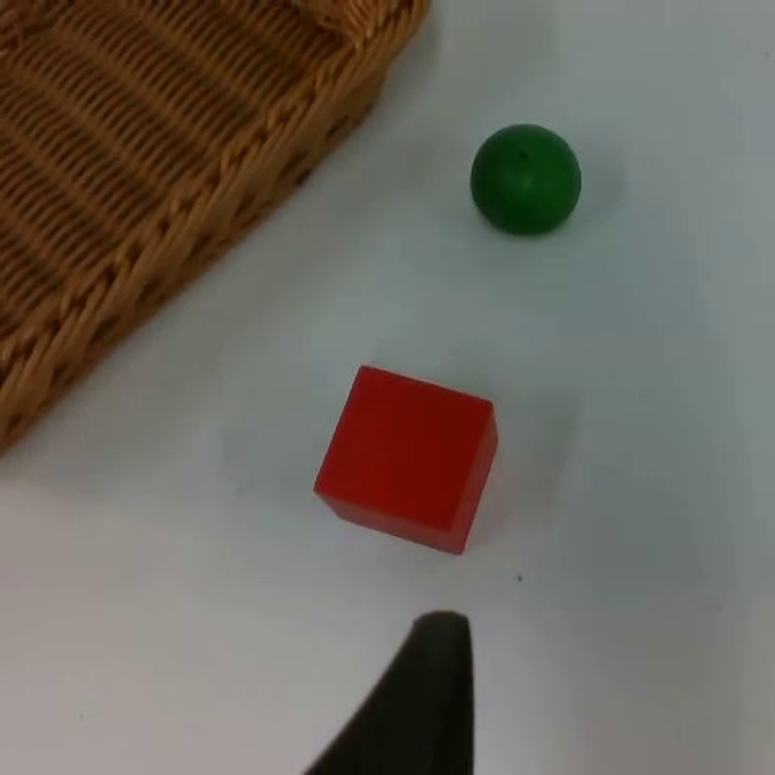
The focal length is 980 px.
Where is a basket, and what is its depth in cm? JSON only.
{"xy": [163, 121], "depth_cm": 41.8}
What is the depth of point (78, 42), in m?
0.43
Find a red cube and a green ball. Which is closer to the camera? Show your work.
Red cube: at (407, 464), depth ≈ 33.5 cm
Green ball: at (525, 176), depth ≈ 38.4 cm
Comparison: 33.5 < 38.4
Answer: red cube
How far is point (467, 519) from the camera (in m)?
0.35
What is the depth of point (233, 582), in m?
0.37
